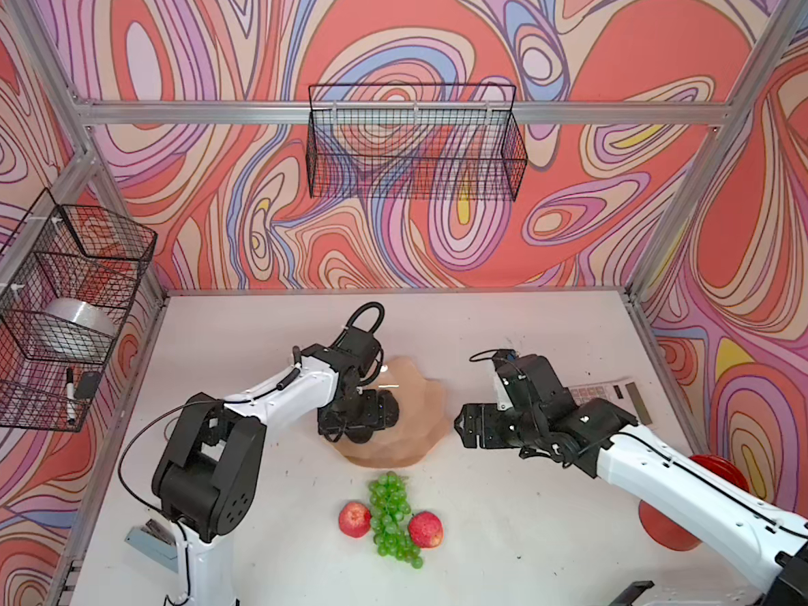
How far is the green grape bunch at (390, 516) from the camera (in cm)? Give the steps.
Opposite edges: (381, 473), (399, 558)
Real span ≈ 13.9 cm
Span in pixels = sqrt((399 - 381)^2 + (558 - 473)^2) = 87 px
Focal length ≈ 500 px
Distance from the camera = focal length * real span / span in pixels = 500 * 13.9 / 87 = 79.9 cm
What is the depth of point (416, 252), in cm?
120.6
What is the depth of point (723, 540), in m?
0.463
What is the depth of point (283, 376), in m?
0.627
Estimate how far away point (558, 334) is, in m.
1.165
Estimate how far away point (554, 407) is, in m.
0.627
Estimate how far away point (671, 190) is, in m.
1.079
